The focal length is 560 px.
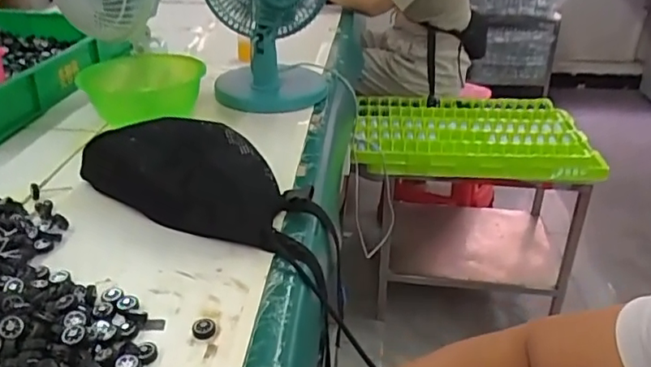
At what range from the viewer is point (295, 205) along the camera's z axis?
659mm

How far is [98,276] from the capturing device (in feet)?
1.84

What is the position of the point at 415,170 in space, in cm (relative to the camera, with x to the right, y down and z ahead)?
(22.2, -3.3, 139.0)

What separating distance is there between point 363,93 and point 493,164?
486 mm

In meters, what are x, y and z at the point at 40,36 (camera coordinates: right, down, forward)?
(-0.622, -0.320, 1.228)

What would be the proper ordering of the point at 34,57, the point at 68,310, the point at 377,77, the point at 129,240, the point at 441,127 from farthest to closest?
the point at 377,77, the point at 441,127, the point at 34,57, the point at 129,240, the point at 68,310

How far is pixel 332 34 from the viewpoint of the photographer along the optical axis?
4.772 feet

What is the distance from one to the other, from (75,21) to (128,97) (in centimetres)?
18.7

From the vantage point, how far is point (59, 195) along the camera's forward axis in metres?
0.69

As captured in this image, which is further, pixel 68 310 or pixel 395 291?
pixel 395 291

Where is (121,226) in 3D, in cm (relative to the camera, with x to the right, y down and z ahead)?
(-23.3, 4.9, 64.0)

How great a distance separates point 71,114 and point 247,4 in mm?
335

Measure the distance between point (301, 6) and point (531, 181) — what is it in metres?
0.80

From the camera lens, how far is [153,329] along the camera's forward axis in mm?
497

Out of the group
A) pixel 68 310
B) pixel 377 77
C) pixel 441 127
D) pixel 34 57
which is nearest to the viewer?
pixel 68 310

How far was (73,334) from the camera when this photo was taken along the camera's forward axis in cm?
44.2

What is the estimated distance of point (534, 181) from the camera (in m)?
1.44

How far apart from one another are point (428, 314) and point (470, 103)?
66.3cm

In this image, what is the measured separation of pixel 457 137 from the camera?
151.8 cm

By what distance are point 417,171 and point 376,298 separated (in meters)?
0.47

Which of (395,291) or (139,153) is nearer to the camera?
(139,153)

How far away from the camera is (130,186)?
648 millimetres

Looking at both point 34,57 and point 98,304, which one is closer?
point 98,304
